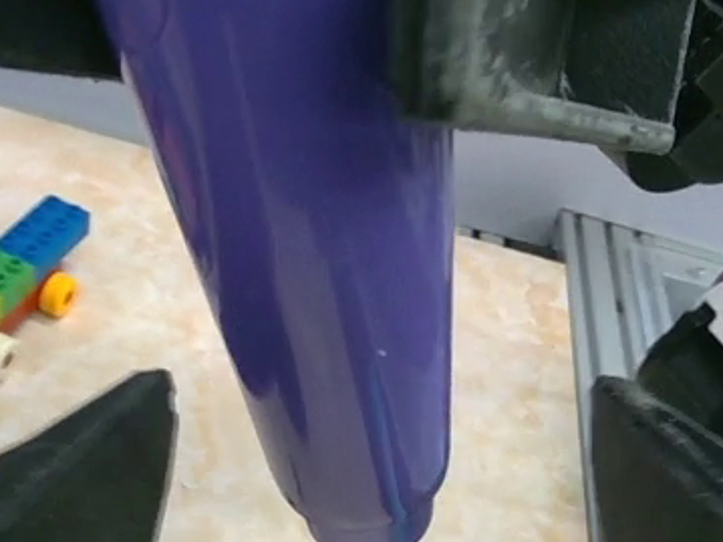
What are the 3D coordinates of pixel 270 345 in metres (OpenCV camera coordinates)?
(-0.010, 0.009, 0.100)

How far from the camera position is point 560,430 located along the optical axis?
0.60 m

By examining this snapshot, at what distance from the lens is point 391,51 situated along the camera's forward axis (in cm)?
6.1

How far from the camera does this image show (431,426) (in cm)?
12.1

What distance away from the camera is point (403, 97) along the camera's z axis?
0.06 metres

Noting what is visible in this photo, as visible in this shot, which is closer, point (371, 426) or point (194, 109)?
point (194, 109)

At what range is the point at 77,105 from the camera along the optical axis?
0.77 metres

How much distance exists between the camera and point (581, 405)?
626mm

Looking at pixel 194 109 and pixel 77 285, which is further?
pixel 77 285

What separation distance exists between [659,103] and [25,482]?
0.09m

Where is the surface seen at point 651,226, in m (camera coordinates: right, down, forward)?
(0.272, -0.041, 0.812)

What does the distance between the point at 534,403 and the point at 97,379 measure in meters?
0.30

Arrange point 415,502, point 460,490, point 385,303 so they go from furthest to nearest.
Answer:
point 460,490 > point 415,502 > point 385,303

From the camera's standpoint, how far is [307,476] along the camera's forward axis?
0.398 ft

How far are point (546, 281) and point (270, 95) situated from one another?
2.221 ft

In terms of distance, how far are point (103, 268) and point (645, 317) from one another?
0.43m

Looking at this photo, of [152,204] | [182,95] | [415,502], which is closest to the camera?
[182,95]

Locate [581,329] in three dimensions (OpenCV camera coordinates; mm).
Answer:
(175, 47, 691)

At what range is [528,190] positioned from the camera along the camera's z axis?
2.615 feet

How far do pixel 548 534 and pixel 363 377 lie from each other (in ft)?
1.54

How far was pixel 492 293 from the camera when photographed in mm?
700

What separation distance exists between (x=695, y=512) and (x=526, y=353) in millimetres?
568

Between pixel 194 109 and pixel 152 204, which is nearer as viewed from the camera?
pixel 194 109
